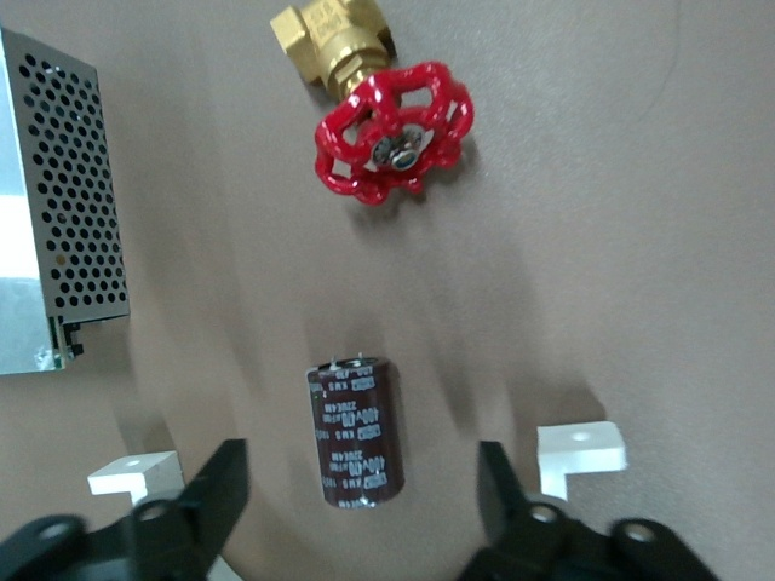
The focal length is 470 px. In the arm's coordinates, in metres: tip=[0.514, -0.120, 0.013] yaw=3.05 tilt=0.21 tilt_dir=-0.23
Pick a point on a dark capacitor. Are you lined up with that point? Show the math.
Dark capacitor: at (352, 430)
Where the gripper would land: (361, 472)
Offset right in the picture ~ 0.000 m
Offset up in the picture ~ 0.019 m
Picture right, in the arm's axes = (cos(yaw), sin(yaw)) = (cos(3.05), sin(3.05)) = (-0.996, 0.091)
Picture up, in the arm's axes = (-sin(yaw), cos(yaw)) = (-0.091, -0.996)
Move = offset right * picture right + offset up * picture up = 0.000 * (-0.996, 0.091) + 0.019 * (-0.091, -0.996) = (-0.002, -0.019) m
Target = tip + move = (0.514, -0.120) + (-0.002, -0.019) = (0.512, -0.139) m
Distance to move = sqrt((-0.002)**2 + (-0.019)**2) = 0.019 m
Lined up (within 0.02 m)? 0.019 < 0.02, so yes
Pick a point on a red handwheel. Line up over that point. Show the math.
Red handwheel: at (395, 132)
Where the gripper would land: (361, 472)
Offset right in the picture ~ 0.020 m
Offset up in the picture ~ 0.108 m
Picture right, in the arm's axes = (cos(yaw), sin(yaw)) = (cos(3.05), sin(3.05)) = (-0.996, 0.091)
Picture up, in the arm's axes = (-sin(yaw), cos(yaw)) = (-0.091, -0.996)
Move = offset right * picture right + offset up * picture up = 0.020 * (-0.996, 0.091) + 0.108 * (-0.091, -0.996) = (-0.030, -0.106) m
Target = tip + move = (0.514, -0.120) + (-0.030, -0.106) = (0.484, -0.226) m
Distance to move = sqrt((-0.030)**2 + (-0.106)**2) = 0.110 m
Lined up before moving (within 0.02 m)? 0.110 >= 0.02, so no
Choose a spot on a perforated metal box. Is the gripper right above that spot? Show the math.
Perforated metal box: at (62, 230)
Where the gripper would land: (361, 472)
Offset right in the picture ~ -0.115 m
Offset up in the picture ~ 0.089 m
Picture right, in the arm's axes = (cos(yaw), sin(yaw)) = (cos(3.05), sin(3.05)) = (-0.996, 0.091)
Picture up, in the arm's axes = (-sin(yaw), cos(yaw)) = (-0.091, -0.996)
Move = offset right * picture right + offset up * picture up = -0.115 * (-0.996, 0.091) + 0.089 * (-0.091, -0.996) = (0.106, -0.099) m
Target = tip + move = (0.514, -0.120) + (0.106, -0.099) = (0.620, -0.219) m
Distance to move = sqrt(0.106**2 + (-0.099)**2) = 0.145 m
Lined up (within 0.02 m)? 0.145 >= 0.02, so no
